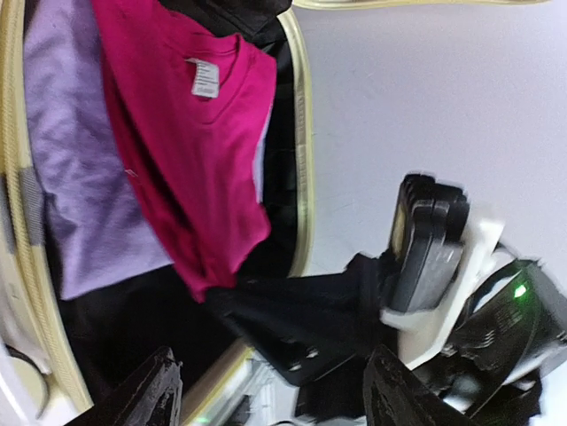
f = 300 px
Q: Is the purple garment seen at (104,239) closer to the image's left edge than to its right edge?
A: Yes.
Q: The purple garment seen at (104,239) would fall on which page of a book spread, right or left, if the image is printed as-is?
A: Left.
